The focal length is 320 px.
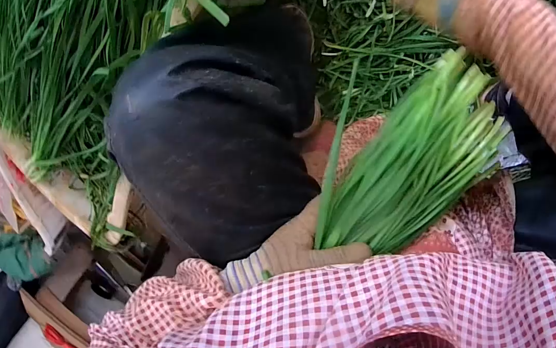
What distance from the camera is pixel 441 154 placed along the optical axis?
0.26 meters

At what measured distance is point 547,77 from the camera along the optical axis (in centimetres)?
17.1

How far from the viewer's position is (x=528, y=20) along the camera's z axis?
6.91 inches

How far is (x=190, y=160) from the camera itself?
0.758ft

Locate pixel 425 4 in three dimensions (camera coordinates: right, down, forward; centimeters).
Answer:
(13.5, -15.9, 24.7)

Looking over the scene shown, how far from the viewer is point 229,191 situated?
259 millimetres

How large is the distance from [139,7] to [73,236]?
3.276 ft

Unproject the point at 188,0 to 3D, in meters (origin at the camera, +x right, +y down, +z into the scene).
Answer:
(-0.093, -0.159, 0.266)

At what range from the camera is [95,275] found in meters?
1.02

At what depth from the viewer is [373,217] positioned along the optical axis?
0.880 ft

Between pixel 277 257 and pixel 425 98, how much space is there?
190mm

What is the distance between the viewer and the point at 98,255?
3.304 feet

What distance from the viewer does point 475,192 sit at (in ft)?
1.18

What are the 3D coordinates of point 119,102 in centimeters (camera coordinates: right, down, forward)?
(-12.4, -4.8, 21.9)

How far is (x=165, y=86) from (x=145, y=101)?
0.02 meters

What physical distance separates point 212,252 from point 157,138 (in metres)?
0.12
